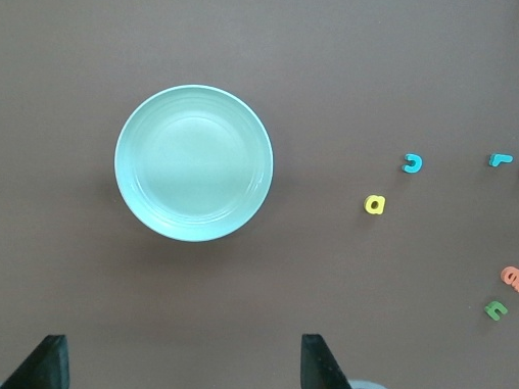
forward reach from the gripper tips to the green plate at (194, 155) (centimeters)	35
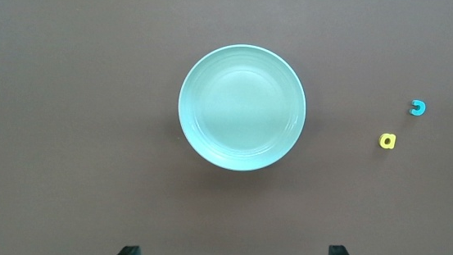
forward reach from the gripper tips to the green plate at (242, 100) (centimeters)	35
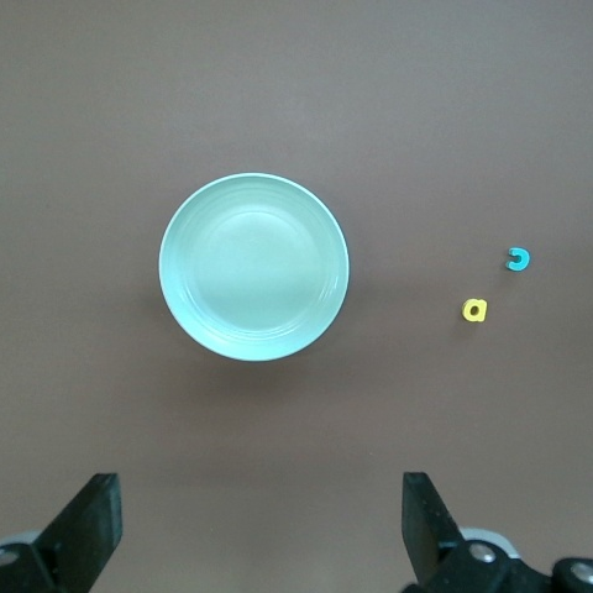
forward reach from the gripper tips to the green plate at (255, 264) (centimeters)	36
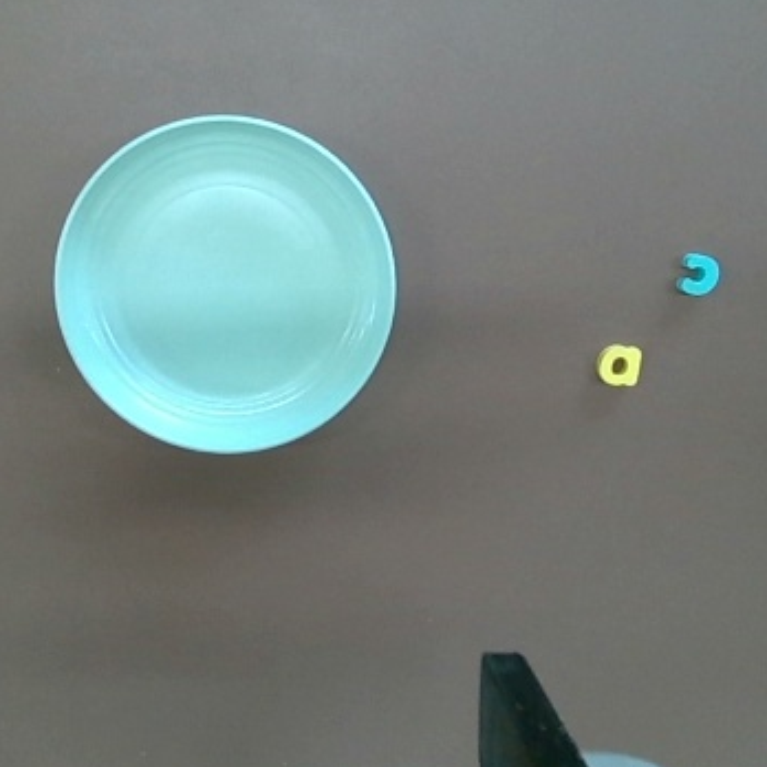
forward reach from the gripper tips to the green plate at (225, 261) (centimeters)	35
